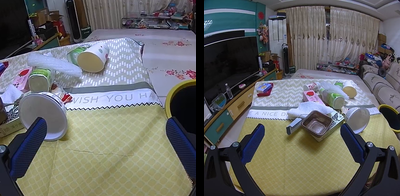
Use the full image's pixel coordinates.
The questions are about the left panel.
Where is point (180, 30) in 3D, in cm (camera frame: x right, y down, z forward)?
(133.3, -106.3, 188.2)

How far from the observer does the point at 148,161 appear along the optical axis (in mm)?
190

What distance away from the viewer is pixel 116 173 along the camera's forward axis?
7.38 inches

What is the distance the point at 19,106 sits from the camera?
0.225 m

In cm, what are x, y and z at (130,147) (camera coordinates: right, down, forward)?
(5.0, 7.9, 21.4)

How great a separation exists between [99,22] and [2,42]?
6.495 feet

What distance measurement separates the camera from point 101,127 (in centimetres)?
25.4

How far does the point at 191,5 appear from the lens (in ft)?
5.961

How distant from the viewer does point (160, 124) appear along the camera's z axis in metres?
0.233

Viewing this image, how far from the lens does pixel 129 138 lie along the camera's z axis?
226 mm

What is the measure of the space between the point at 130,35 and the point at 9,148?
217.5cm

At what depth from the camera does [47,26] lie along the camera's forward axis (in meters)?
1.939

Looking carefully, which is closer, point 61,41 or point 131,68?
point 131,68

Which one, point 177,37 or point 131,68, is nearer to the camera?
point 131,68

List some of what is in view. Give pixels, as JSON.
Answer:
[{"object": "bowl", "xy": [44, 115]}]

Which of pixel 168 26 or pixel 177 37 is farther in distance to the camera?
pixel 168 26

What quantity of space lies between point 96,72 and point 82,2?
109.55 inches

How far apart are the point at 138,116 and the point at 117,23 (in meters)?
2.831
